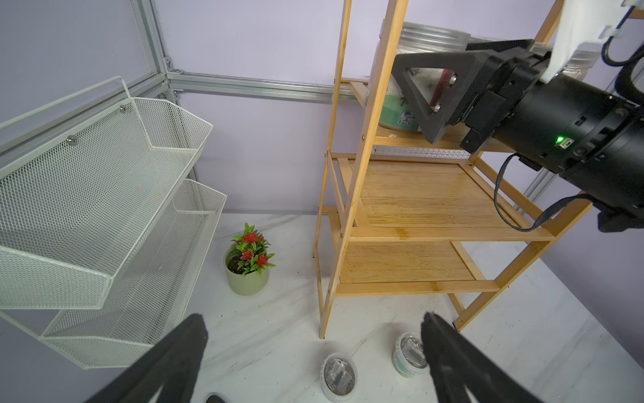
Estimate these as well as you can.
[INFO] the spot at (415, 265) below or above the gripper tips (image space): above
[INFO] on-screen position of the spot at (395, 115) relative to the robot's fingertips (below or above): above
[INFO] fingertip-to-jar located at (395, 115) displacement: 8.2 centimeters right, then 5.4 centimeters up, then 18.4 centimeters forward
